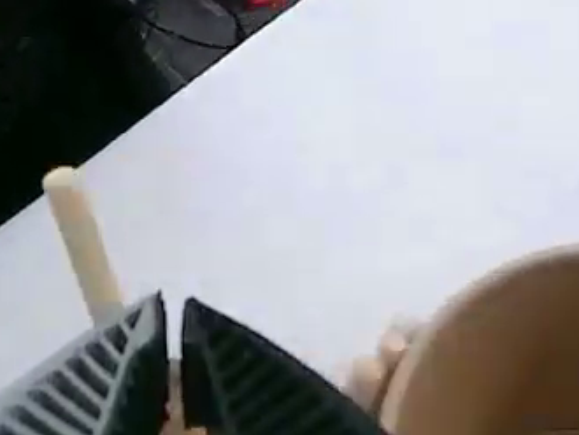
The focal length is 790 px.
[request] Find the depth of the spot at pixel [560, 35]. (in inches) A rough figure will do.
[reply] 15 in
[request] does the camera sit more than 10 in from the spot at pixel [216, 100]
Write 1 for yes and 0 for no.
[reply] 1
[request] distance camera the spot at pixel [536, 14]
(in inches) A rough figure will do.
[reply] 15 in
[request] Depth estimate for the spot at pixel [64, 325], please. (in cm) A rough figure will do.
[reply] 35 cm
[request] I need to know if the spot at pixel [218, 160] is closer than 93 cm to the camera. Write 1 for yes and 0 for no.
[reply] 1
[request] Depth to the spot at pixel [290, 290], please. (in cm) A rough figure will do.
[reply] 34 cm
